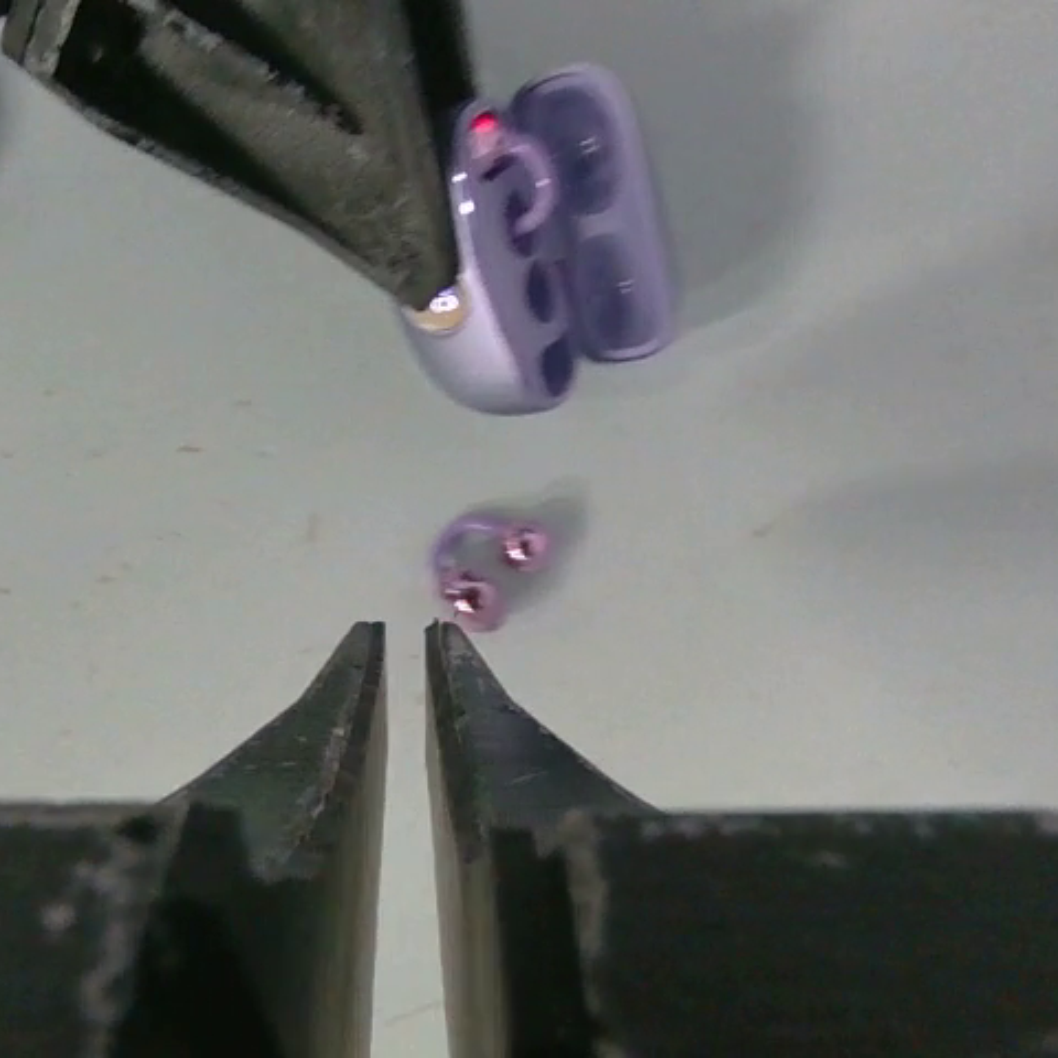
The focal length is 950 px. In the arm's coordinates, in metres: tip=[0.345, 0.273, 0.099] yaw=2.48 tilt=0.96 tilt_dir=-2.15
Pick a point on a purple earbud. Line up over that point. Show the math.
Purple earbud: pixel (468, 594)
Where the gripper would land: (443, 628)
Offset right in the image ≈ 0.006 m
Offset up in the image ≈ 0.009 m
Image right, in the arm's axes = (cos(yaw), sin(yaw)) = (cos(2.48), sin(2.48)) = (-0.789, 0.614)
Image up, in the arm's axes = (-sin(yaw), cos(yaw)) = (-0.614, -0.789)
Move = offset right × image right + offset up × image up = 0.006 × (-0.789, 0.614) + 0.009 × (-0.614, -0.789) = (-0.010, -0.003) m
Goal = tip + move = (0.345, 0.273) + (-0.010, -0.003) = (0.335, 0.270) m
Distance to move = √((-0.010)² + (-0.003)²) = 0.010 m
Lined up to begin with (within 0.02 m)? 0.010 < 0.02, so yes
